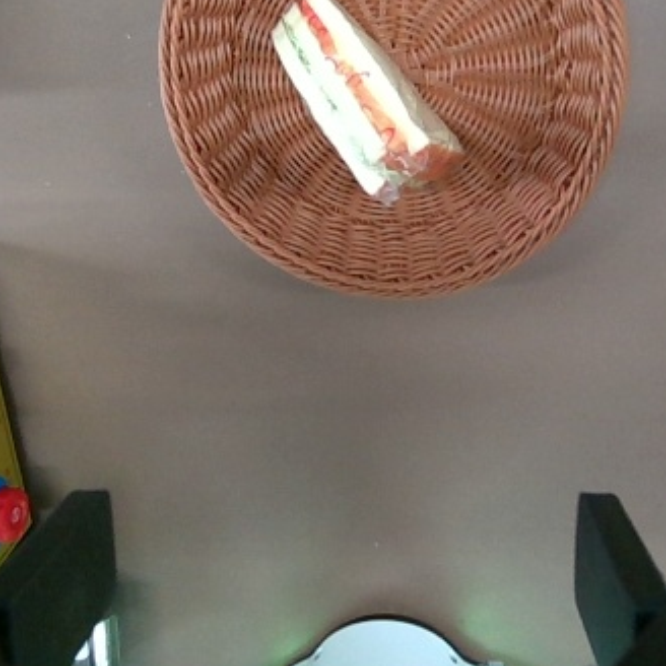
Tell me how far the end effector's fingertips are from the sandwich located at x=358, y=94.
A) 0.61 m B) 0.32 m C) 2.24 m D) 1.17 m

B

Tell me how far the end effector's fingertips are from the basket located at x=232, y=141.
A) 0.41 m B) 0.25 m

A

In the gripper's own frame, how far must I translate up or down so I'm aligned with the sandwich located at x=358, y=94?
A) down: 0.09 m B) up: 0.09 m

B

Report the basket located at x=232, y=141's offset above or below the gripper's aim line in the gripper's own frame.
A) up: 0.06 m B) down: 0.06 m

A

